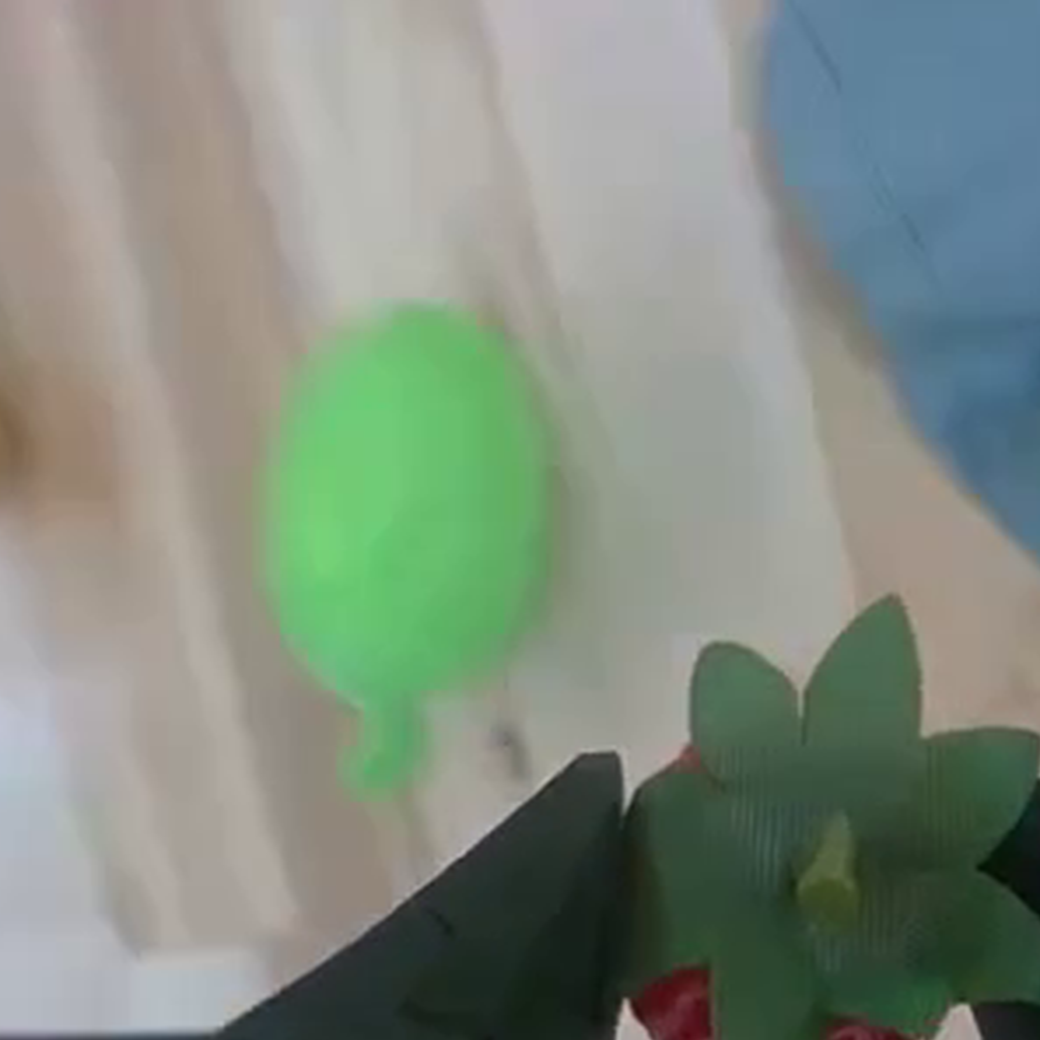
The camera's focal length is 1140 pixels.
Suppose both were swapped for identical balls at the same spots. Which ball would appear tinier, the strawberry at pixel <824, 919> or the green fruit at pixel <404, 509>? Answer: the green fruit
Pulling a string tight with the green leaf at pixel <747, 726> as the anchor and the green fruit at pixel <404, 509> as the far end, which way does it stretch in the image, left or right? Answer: left
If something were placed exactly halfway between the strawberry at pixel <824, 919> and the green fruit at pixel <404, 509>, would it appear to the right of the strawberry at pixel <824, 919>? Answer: no
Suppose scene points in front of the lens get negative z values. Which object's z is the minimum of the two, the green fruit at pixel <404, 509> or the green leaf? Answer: the green fruit
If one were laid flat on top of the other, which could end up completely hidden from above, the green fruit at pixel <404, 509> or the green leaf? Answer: the green leaf
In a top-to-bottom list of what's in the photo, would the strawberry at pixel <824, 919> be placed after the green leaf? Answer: yes
